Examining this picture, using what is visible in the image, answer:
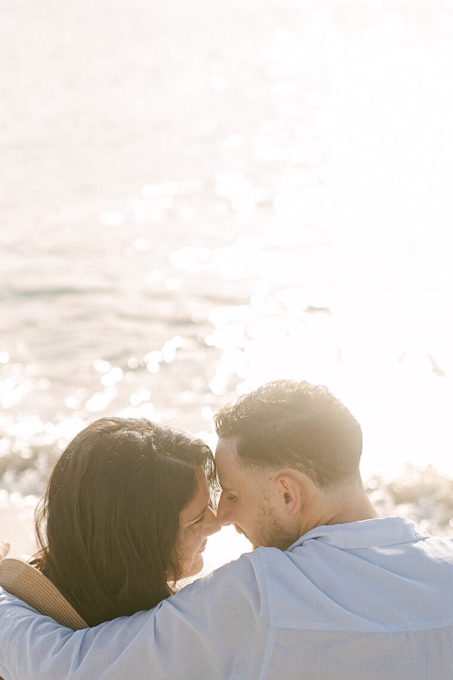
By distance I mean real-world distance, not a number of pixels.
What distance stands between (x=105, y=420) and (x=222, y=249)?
6718 millimetres

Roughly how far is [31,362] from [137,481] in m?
5.02

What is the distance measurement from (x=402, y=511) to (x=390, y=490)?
0.13 meters

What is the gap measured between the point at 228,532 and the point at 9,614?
8.95 ft

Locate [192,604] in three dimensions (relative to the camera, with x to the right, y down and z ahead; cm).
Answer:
(-6, 49, 245)

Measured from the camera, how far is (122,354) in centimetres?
768

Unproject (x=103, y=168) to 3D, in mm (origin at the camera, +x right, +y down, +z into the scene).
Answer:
(-1055, -1469, 11439)

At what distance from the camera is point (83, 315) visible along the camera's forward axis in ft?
27.0

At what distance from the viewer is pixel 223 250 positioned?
938 centimetres

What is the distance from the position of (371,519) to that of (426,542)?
14 centimetres

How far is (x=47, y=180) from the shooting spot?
10996 millimetres

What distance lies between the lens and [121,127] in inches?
500

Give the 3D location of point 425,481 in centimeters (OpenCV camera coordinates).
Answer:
(91, 65, 602)

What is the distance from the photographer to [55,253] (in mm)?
9371

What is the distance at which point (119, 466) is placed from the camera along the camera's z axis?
8.76 feet

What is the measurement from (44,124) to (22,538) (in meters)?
7.70

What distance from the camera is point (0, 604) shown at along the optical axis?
8.81 feet

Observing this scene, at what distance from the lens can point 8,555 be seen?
123 inches
